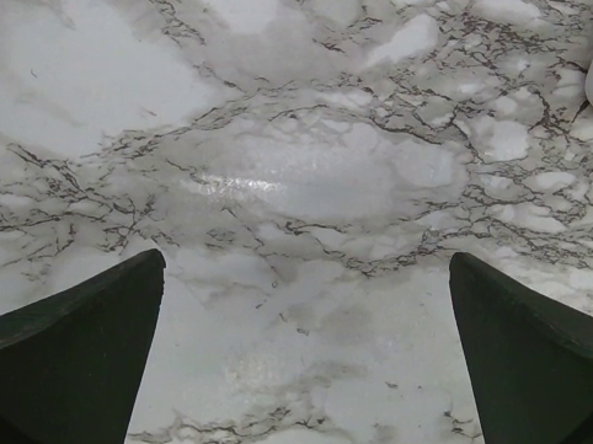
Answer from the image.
the surface at (122,399) distance from the surface at (329,271): 0.140m
less depth (the surface at (534,407) vs the surface at (295,132)): The surface at (534,407)
depth of the surface at (252,341): 0.252m
the surface at (329,271) depth estimate: 0.248m
proximity winner the surface at (122,399) vs the surface at (298,223): The surface at (122,399)
